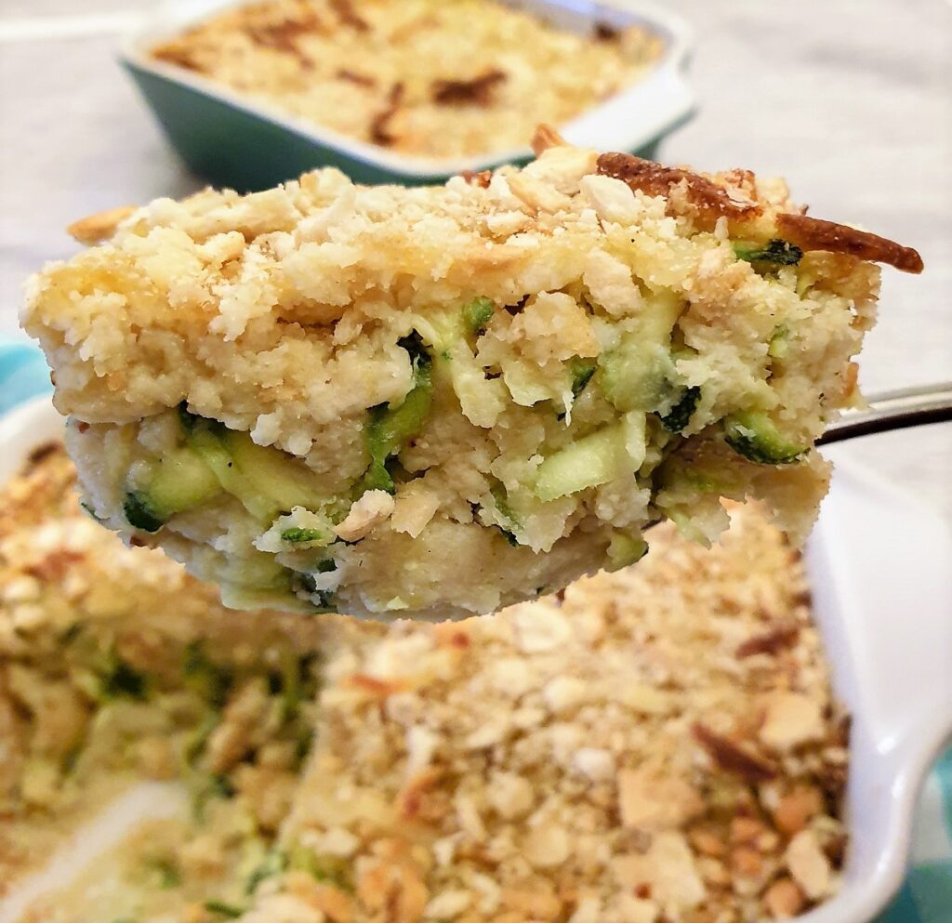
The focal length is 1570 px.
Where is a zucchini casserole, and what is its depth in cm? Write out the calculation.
Location: (456, 375)
Edges: (63, 408), (863, 335)
Size in pixels = √((863 − 63)² + (408 − 335)²) = 803 px
True size ≈ 7.8 cm
Depth = focal length × true size / size in pixels = 1570 × 7.8 / 803 = 15.3 cm
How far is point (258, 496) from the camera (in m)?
0.15
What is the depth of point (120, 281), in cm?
14.6
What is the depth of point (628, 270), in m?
0.15
